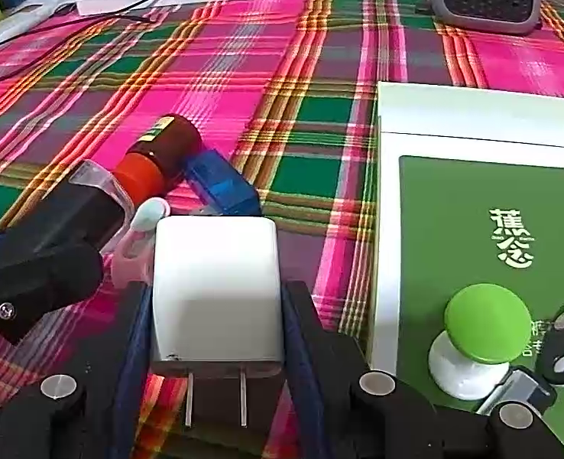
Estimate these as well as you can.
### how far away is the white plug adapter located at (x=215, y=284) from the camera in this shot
Roughly 11.5 centimetres from the viewpoint.

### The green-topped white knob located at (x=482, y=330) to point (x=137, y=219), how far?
16.1 centimetres or so.

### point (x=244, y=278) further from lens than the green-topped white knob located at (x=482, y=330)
No

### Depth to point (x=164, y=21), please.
That's 48.9 centimetres.

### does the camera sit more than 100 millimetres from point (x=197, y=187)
Yes

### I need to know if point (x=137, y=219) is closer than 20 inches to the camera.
Yes

